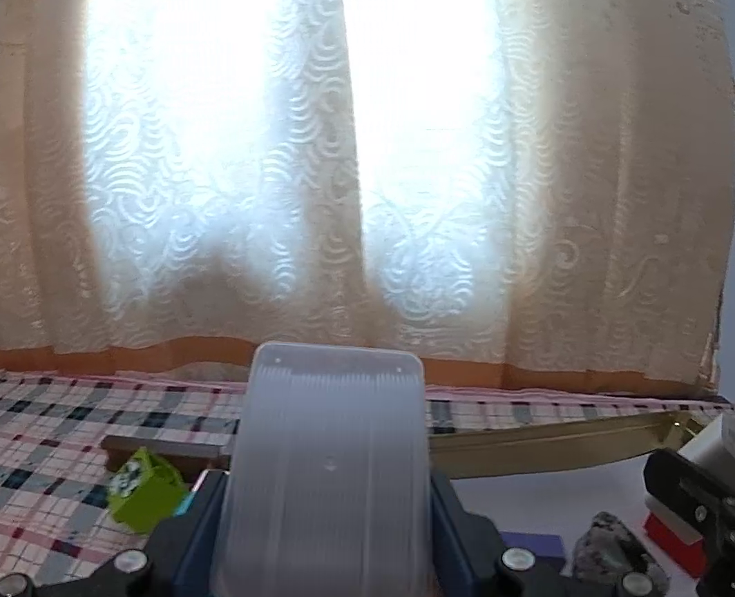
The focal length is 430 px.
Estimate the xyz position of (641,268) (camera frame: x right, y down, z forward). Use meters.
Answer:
(0.299, -0.046, 0.392)

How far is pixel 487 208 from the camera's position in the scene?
36.7 cm

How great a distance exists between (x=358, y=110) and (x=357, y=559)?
13.81 inches

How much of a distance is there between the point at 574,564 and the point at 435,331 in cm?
25.9

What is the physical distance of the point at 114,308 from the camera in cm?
37.3

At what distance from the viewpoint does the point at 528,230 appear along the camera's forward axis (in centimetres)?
40.1

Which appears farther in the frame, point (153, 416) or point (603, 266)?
point (603, 266)

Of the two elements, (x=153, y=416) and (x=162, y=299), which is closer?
(x=153, y=416)

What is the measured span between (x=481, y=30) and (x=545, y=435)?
34.4 cm

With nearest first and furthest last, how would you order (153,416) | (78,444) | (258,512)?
(258,512) → (78,444) → (153,416)

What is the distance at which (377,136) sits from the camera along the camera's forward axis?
1.171 feet

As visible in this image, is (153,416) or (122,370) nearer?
(153,416)

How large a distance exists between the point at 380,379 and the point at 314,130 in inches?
10.96

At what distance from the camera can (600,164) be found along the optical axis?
1.185ft

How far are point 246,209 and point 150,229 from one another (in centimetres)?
9.7

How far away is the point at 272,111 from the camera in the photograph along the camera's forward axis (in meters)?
0.34

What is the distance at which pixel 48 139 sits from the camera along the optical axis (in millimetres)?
307

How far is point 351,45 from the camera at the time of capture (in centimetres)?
33.0

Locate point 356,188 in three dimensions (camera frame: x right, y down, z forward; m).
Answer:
(-0.009, -0.097, 0.364)

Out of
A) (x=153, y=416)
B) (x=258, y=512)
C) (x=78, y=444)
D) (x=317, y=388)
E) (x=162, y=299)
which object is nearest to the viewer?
(x=258, y=512)

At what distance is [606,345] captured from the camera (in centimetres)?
42.7

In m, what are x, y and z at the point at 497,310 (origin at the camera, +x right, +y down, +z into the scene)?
(0.128, 0.009, 0.403)

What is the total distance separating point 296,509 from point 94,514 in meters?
0.21
